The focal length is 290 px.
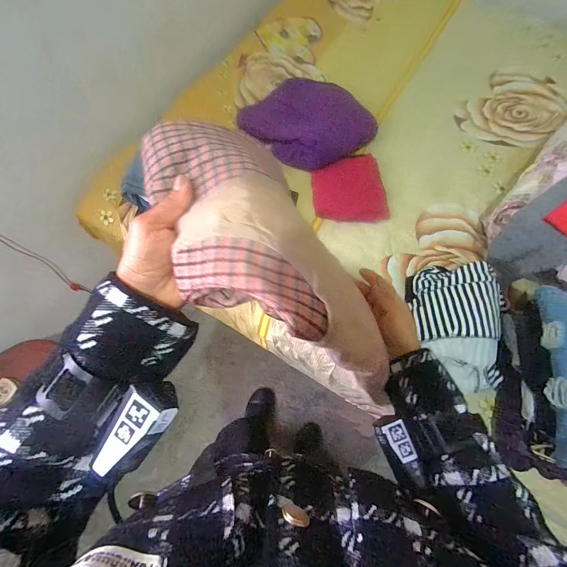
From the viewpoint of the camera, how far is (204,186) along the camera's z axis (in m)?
0.23

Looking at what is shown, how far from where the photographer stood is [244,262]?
17.8cm

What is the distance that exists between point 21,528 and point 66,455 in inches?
1.80

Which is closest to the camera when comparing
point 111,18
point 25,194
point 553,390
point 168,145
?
point 168,145

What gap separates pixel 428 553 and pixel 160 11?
1051mm

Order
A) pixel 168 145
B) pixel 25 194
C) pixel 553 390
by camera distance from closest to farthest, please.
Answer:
pixel 168 145, pixel 553 390, pixel 25 194

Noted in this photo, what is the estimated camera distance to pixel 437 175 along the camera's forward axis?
791 mm

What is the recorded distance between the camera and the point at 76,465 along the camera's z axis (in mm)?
204

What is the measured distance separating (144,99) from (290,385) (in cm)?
106.5

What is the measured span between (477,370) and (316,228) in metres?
0.46

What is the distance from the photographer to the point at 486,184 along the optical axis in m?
0.75

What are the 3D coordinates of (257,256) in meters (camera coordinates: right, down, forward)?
(-0.016, -0.017, 0.181)

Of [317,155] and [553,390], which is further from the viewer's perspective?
[317,155]

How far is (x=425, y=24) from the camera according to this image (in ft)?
3.08

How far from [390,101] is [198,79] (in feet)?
1.99

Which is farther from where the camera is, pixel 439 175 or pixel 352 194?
pixel 439 175

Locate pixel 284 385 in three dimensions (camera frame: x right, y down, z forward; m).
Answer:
(0.004, 0.410, 1.157)

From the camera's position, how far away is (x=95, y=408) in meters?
0.20

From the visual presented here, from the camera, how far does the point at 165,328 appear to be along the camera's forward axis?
8.45 inches

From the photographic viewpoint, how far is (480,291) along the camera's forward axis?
1.909 ft

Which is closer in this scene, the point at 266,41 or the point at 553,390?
the point at 553,390

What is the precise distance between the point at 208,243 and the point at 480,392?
626 millimetres

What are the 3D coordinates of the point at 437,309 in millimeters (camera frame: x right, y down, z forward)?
(316, 54, 588)
